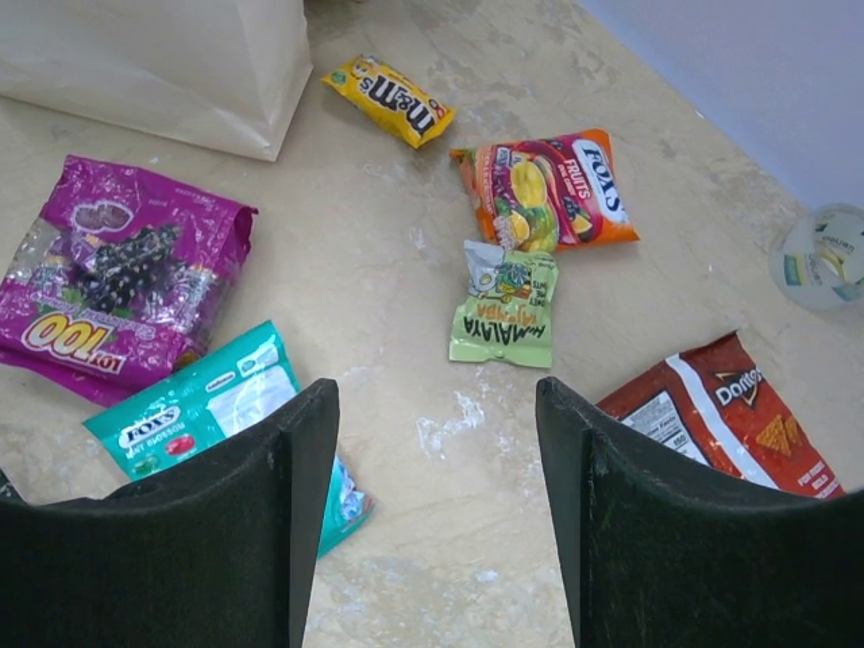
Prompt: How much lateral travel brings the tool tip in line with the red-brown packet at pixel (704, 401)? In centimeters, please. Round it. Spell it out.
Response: right by twenty-two centimetres

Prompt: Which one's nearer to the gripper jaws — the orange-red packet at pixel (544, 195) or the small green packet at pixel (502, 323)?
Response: the small green packet

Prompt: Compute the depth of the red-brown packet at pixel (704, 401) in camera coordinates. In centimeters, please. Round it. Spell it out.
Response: forty-five centimetres

